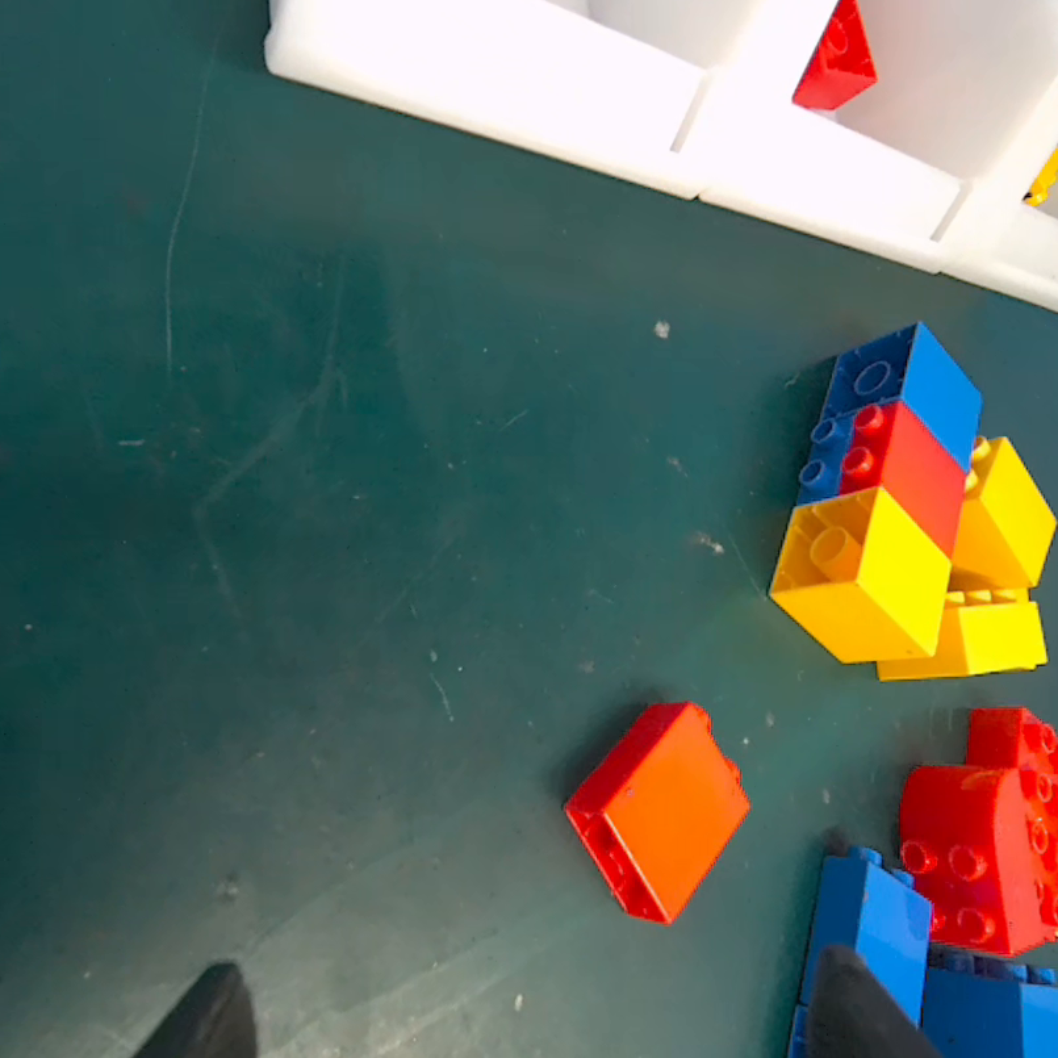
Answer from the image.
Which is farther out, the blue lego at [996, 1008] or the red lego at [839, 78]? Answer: the red lego
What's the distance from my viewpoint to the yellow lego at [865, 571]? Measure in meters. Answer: 0.239 meters
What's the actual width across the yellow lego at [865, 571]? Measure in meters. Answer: 0.048 meters
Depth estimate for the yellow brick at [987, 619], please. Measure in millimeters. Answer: 272 millimeters
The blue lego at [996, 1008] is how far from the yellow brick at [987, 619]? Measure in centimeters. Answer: 10.2 centimeters
